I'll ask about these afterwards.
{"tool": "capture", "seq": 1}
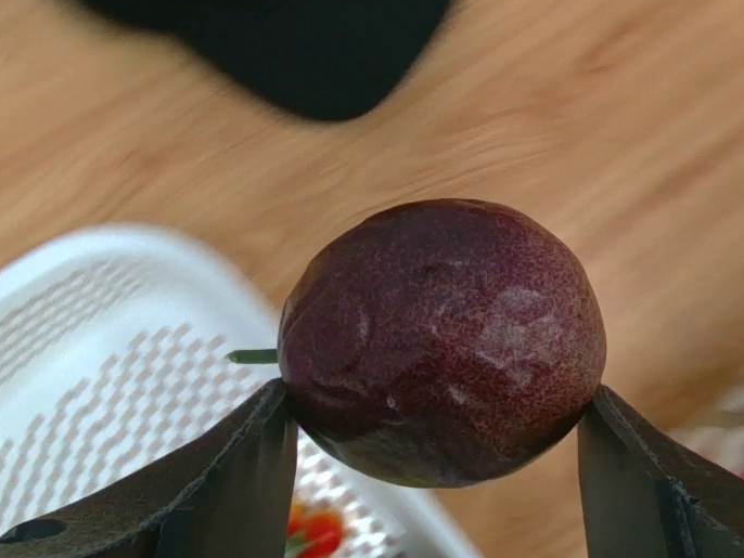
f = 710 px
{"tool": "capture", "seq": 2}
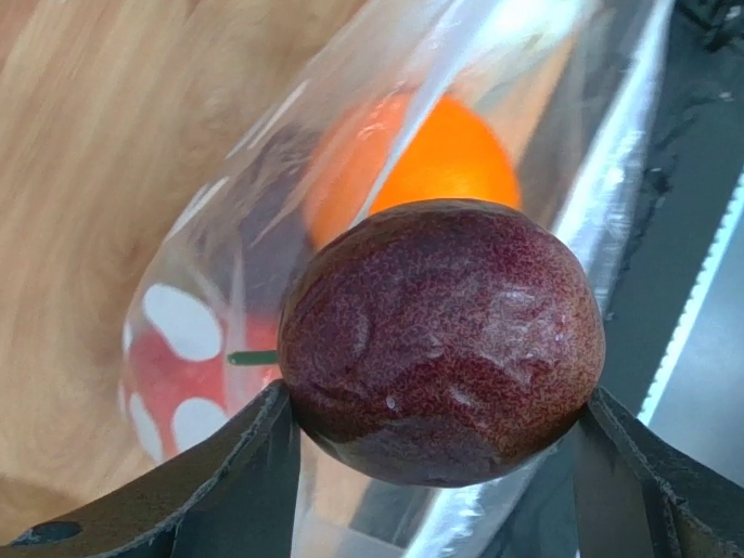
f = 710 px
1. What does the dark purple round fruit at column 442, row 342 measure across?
Roughly 59 millimetres
